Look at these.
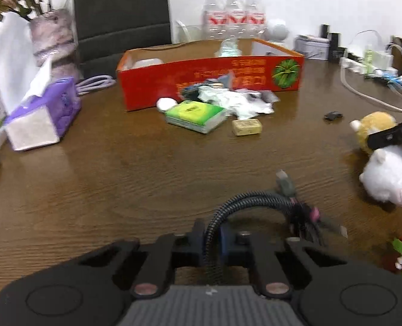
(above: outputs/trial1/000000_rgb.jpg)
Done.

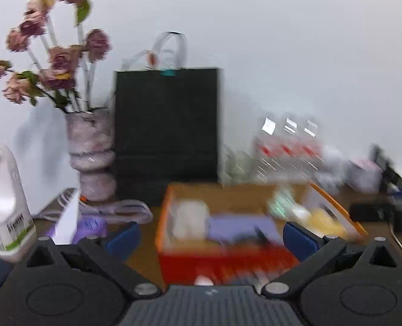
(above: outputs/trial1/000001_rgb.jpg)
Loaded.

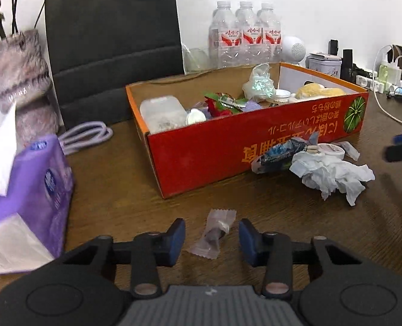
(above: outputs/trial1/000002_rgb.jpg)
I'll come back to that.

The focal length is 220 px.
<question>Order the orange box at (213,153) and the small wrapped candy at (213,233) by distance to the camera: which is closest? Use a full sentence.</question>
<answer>For the orange box at (213,153) versus the small wrapped candy at (213,233), closer to the camera is the small wrapped candy.</answer>
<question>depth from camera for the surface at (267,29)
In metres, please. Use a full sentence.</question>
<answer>Looking through the camera, the surface at (267,29) is about 0.485 m away.</answer>
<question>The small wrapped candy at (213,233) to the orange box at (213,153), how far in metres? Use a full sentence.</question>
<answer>The 3D distance between the small wrapped candy at (213,233) and the orange box at (213,153) comes to 0.075 m.</answer>
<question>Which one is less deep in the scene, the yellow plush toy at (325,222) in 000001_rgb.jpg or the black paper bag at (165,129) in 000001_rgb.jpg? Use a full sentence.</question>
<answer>Between the yellow plush toy at (325,222) in 000001_rgb.jpg and the black paper bag at (165,129) in 000001_rgb.jpg, the lens is nearest to the yellow plush toy.</answer>
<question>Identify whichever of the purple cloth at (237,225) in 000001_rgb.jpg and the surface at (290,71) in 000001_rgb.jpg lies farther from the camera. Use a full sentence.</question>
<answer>Comparing the purple cloth at (237,225) in 000001_rgb.jpg with the surface at (290,71) in 000001_rgb.jpg, the object at greater depth is the surface at (290,71) in 000001_rgb.jpg.</answer>
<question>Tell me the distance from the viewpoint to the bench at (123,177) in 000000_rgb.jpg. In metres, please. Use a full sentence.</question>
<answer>Seen from the camera, the bench at (123,177) in 000000_rgb.jpg lies at a depth of 0.225 m.</answer>
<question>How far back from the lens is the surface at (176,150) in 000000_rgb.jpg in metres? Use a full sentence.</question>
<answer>The distance between the lens and the surface at (176,150) in 000000_rgb.jpg is 0.256 m.</answer>
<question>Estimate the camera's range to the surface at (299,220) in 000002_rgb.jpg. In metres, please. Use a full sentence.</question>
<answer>Seen from the camera, the surface at (299,220) in 000002_rgb.jpg lies at a depth of 0.176 m.</answer>
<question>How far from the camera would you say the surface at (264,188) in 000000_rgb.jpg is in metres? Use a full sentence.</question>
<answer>Along the camera's viewing axis, the surface at (264,188) in 000000_rgb.jpg is 0.201 m out.</answer>
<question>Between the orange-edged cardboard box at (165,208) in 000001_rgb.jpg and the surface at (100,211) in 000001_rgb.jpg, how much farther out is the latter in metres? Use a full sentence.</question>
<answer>The camera's distance to the surface at (100,211) in 000001_rgb.jpg is greater than its distance to the orange-edged cardboard box at (165,208) in 000001_rgb.jpg by 0.105 m.</answer>
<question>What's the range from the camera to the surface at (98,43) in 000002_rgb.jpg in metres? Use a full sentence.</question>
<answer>The image puts the surface at (98,43) in 000002_rgb.jpg at a depth of 0.334 m.</answer>
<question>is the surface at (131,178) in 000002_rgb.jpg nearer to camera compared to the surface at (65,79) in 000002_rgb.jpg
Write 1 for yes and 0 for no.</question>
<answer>1</answer>
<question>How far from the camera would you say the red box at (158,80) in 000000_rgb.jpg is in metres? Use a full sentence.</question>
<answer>The camera sees the red box at (158,80) in 000000_rgb.jpg at a depth of 0.325 m.</answer>
